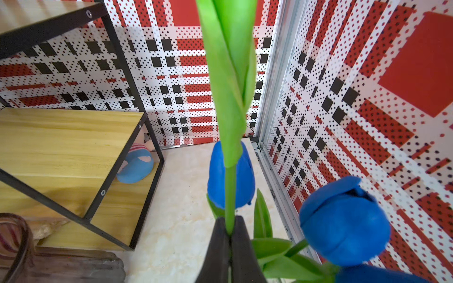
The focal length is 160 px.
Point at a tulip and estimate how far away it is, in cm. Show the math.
Location: (345, 225)
Opposite edges: (309, 244), (378, 204)
Span in the image = sqrt((378 - 309)^2 + (244 - 204)^2) = 80 px
True span ≈ 3.9 cm
Distance = focal length * true span / span in the image = 160 * 3.9 / 80 = 7.8 cm
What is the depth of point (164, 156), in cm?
48.4
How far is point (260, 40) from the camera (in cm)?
37.4
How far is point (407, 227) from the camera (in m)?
0.196
